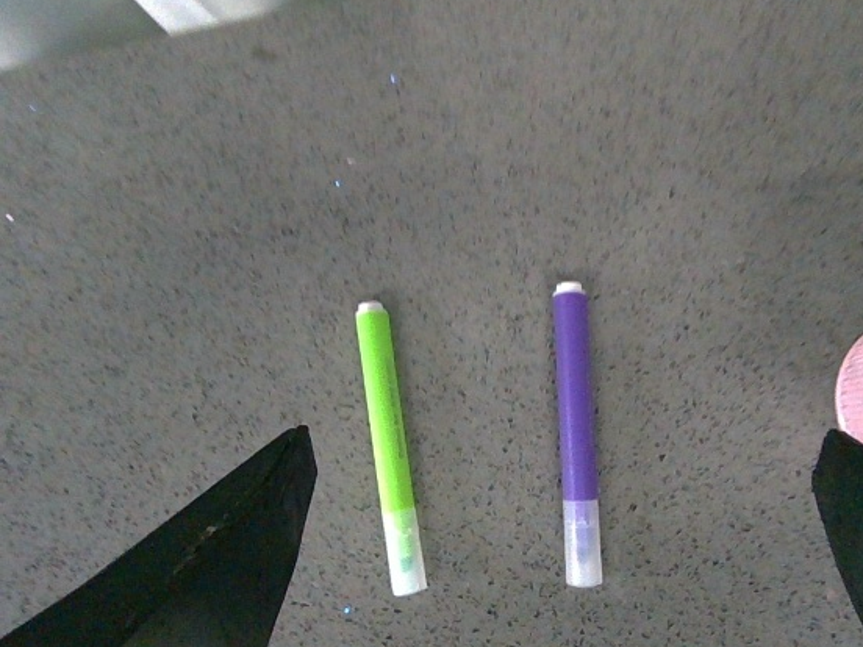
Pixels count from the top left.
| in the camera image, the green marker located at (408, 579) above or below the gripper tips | below |
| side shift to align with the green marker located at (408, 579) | left by 48 millimeters |
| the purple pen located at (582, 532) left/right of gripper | right |
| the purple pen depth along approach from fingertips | 109 millimeters |
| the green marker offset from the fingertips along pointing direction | 101 millimeters |
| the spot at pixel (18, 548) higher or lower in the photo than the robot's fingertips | lower |
